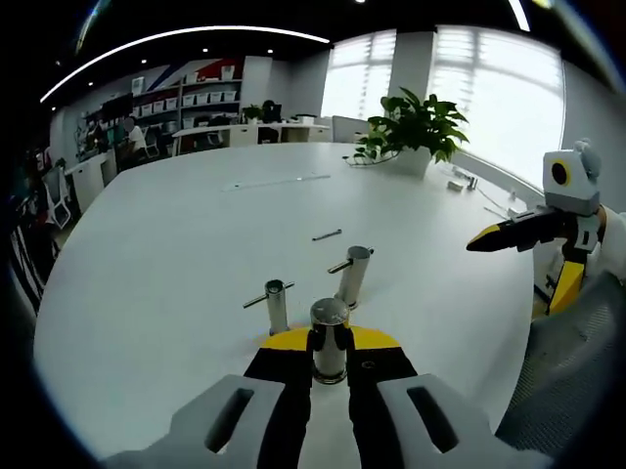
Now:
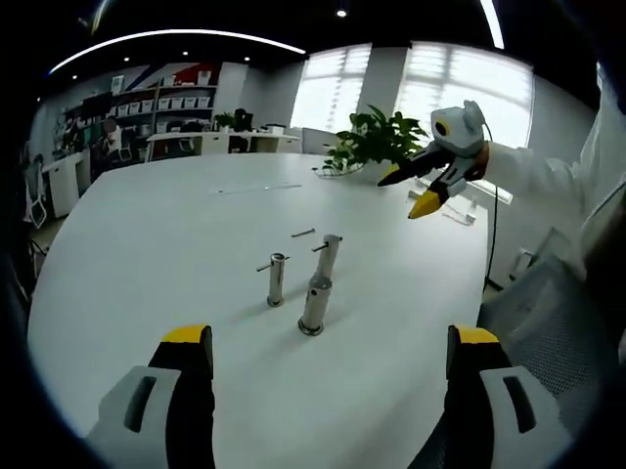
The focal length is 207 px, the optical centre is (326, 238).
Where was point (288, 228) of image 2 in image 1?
[310, 227]
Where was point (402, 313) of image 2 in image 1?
[443, 346]
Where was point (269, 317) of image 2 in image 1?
hidden
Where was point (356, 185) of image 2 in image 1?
[390, 174]
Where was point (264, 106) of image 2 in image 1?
[292, 96]
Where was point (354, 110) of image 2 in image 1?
[385, 95]
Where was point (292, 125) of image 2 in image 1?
[323, 114]
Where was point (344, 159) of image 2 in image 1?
[378, 147]
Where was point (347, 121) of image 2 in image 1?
[379, 107]
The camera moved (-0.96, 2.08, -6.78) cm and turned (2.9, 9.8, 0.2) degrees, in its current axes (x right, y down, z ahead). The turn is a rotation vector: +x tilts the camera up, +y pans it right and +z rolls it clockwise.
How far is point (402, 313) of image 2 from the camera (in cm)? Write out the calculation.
Same point in image 1: (443, 346)
Lens distortion: too large to triangulate
Estimated depth ≈ 24.6 cm
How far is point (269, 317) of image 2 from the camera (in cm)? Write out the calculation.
Same point in image 1: hidden, so can't triangulate
Estimated depth ≈ 20.3 cm
